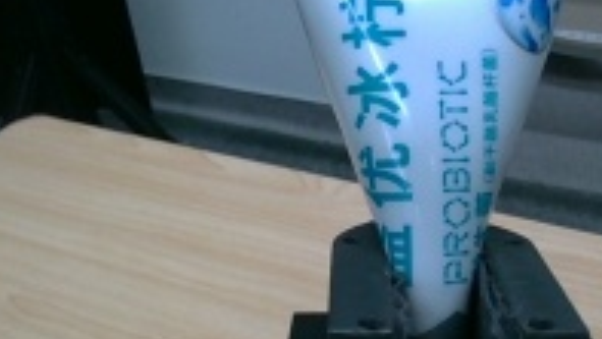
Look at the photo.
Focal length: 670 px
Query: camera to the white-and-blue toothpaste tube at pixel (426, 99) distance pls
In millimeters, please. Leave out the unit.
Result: 80
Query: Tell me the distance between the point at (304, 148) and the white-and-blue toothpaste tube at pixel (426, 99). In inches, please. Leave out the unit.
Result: 59.5
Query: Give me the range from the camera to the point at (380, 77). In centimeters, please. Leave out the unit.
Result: 8.0
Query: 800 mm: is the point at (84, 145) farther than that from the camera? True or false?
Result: false
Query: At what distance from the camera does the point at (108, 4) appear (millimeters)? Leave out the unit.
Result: 1496
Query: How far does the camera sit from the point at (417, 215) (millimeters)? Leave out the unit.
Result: 84
